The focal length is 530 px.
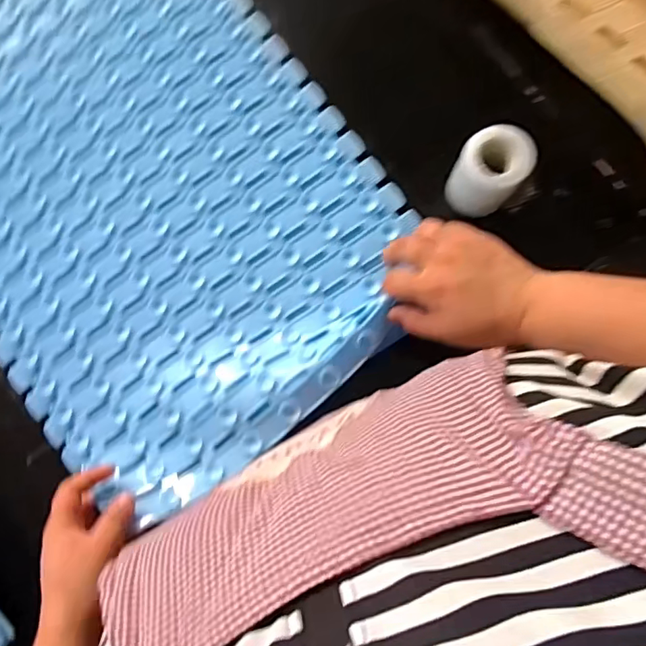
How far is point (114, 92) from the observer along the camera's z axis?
1.923ft

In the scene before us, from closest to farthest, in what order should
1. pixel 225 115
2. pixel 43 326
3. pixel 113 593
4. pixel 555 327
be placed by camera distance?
pixel 113 593
pixel 555 327
pixel 43 326
pixel 225 115

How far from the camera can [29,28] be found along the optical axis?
604mm

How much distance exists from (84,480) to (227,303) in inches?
8.61

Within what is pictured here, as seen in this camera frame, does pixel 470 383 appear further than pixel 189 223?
No

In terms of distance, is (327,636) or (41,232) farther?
(41,232)

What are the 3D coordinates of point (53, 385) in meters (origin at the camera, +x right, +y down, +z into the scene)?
(-0.281, 0.066, 0.513)

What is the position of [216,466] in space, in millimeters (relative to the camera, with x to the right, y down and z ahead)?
(-104, 138, 481)

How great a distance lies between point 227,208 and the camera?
0.555 metres

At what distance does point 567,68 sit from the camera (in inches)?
24.00

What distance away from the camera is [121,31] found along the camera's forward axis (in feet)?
1.983

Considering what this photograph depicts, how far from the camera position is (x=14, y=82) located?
23.08 inches

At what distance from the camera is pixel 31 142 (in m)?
0.571

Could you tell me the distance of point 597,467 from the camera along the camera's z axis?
20.5cm

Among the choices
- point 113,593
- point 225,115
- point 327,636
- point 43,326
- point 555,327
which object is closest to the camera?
point 327,636

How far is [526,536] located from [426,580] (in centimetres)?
4.1

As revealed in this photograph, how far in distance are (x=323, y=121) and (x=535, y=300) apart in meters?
0.288

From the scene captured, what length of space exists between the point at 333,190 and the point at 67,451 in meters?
0.383

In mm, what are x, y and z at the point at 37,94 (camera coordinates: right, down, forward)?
(-322, -251, 582)

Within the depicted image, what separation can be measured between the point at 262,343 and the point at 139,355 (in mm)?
127

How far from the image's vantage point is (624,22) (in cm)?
56.6

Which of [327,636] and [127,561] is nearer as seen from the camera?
[327,636]

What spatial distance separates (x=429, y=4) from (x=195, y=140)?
29.7 cm
